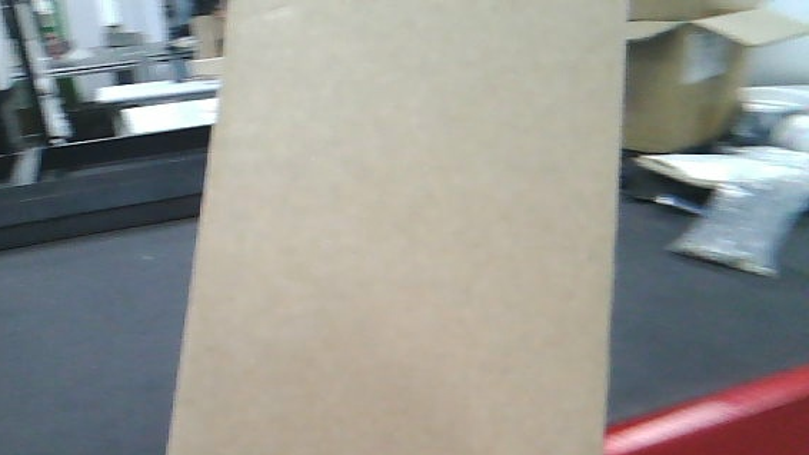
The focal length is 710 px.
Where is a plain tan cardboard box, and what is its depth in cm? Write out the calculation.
Pixel: (395, 358)
Edges: (184, 332), (608, 356)
Span in pixels = √((608 - 184)² + (356 - 332)²) = 425 px
True span ≈ 5.0 cm
Depth = focal length · true span / span in pixels = 710 · 5.0 / 425 = 8.4 cm
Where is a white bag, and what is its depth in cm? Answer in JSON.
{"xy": [746, 222], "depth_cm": 92.2}
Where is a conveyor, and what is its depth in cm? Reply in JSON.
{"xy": [23, 374], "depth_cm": 81.0}
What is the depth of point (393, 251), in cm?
8.3
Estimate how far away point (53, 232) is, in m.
1.041
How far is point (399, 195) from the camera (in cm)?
8.4
